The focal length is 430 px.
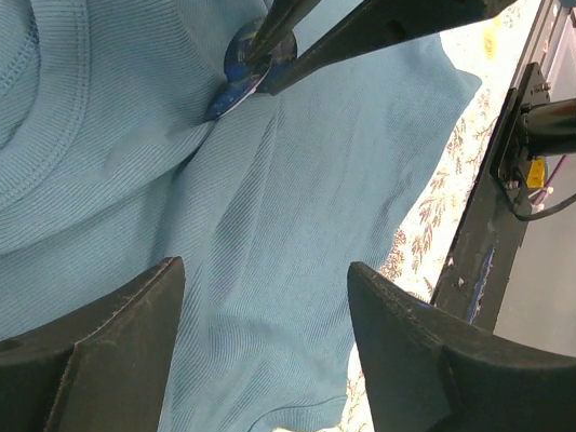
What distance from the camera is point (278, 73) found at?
0.627 feet

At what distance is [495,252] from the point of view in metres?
0.470

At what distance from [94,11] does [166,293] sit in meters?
0.122

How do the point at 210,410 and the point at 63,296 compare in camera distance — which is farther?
the point at 210,410

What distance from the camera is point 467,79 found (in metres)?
0.361

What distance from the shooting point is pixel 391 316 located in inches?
3.84

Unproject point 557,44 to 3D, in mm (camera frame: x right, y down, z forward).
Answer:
(390, -248, 627)

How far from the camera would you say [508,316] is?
493 mm

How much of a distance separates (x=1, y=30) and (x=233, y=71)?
97 millimetres

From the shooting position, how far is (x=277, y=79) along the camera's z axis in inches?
7.51

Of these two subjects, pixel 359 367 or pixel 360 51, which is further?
pixel 359 367

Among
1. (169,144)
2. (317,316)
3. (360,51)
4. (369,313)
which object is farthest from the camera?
(317,316)

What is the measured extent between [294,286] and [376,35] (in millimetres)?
157

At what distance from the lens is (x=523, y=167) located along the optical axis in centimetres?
50.6

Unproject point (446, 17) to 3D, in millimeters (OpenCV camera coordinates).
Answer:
(44, -55, 118)

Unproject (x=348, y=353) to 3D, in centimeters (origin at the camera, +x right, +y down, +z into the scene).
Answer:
(4.1, 9.5, 29.3)

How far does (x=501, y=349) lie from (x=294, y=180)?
192 millimetres

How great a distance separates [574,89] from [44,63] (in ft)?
2.515

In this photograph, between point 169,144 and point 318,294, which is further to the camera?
point 318,294

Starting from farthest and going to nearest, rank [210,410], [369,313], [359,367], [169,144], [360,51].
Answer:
[359,367]
[210,410]
[169,144]
[360,51]
[369,313]

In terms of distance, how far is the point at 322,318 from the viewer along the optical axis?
10.64 inches

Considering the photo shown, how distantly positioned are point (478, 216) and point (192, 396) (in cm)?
35.4

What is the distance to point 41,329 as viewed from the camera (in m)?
0.082
